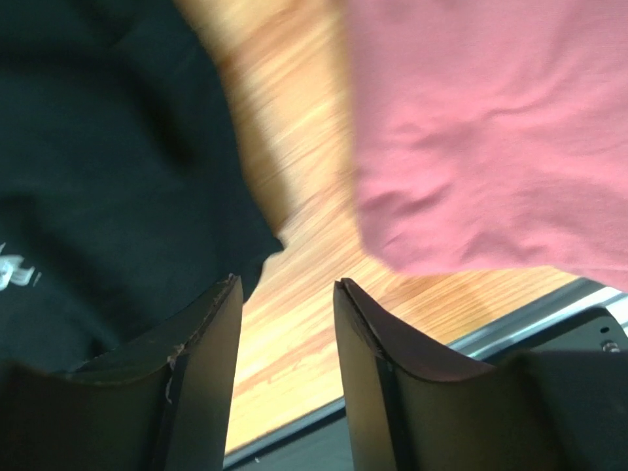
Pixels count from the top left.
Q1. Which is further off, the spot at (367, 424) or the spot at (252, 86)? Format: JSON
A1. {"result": "spot at (252, 86)"}

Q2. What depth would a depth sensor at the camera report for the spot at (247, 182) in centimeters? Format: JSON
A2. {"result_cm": 25.4}

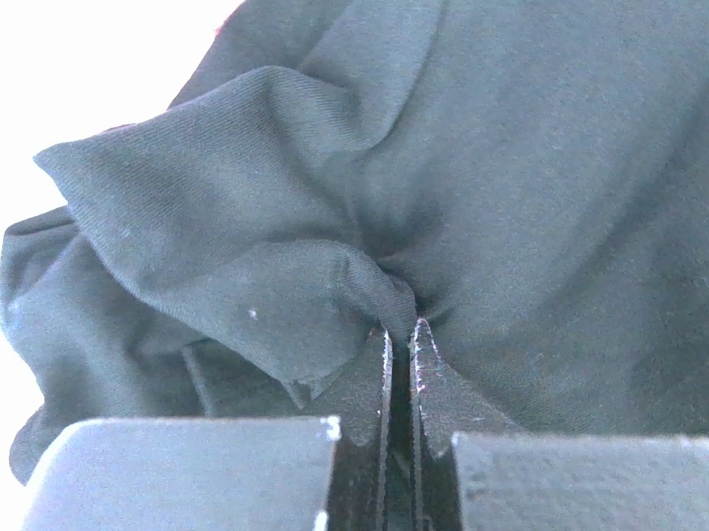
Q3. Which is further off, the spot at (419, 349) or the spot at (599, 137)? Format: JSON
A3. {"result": "spot at (599, 137)"}

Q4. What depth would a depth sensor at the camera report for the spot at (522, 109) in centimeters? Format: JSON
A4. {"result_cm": 14.6}

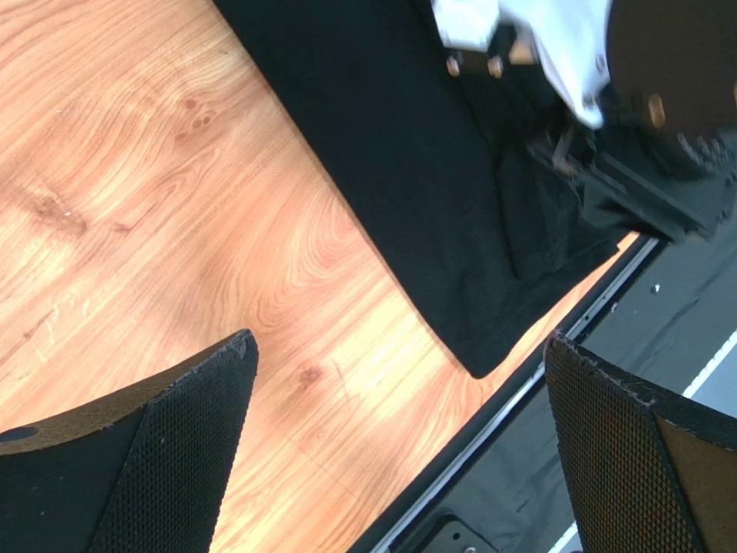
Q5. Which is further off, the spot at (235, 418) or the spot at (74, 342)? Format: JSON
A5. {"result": "spot at (74, 342)"}

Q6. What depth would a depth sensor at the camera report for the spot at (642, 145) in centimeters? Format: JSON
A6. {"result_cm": 20.0}

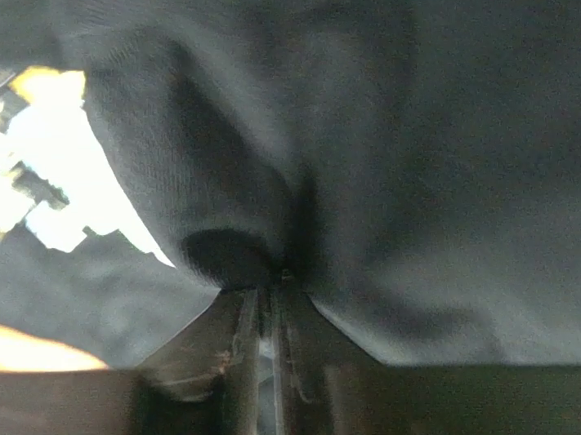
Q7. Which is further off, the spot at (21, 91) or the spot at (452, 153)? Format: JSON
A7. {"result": "spot at (21, 91)"}

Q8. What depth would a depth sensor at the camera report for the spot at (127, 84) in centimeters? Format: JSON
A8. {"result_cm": 12.1}

